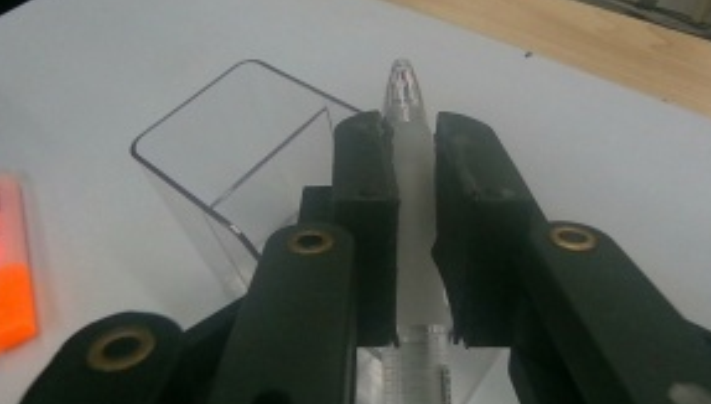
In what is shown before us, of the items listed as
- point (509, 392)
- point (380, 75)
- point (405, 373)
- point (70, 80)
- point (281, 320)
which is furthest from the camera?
point (70, 80)

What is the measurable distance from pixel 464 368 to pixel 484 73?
0.640 feet

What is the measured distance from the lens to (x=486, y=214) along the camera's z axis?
0.076m

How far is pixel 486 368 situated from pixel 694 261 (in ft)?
0.369

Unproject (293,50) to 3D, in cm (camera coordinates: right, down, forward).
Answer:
(-4.4, -10.9, 38.4)

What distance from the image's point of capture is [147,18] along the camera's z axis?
1.429 ft

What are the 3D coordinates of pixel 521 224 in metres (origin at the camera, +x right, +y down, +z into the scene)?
(0.024, 0.003, 0.077)

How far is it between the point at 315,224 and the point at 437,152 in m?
0.029

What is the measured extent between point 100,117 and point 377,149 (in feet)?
1.072

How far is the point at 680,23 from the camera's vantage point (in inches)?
56.09

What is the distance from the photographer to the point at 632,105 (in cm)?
31.3

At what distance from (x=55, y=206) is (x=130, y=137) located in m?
0.061

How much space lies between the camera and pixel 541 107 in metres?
0.321

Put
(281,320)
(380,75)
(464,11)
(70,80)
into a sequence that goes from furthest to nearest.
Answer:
1. (464,11)
2. (70,80)
3. (380,75)
4. (281,320)

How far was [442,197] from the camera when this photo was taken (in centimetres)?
9.1

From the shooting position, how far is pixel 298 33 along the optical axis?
39.6 cm

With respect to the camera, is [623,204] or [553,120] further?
[553,120]

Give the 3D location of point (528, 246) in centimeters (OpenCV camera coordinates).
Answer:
(2.4, 0.6, 7.4)

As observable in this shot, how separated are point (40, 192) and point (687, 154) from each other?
373 mm

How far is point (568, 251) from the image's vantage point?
71mm

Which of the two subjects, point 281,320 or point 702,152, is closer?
point 281,320

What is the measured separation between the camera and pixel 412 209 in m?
0.095
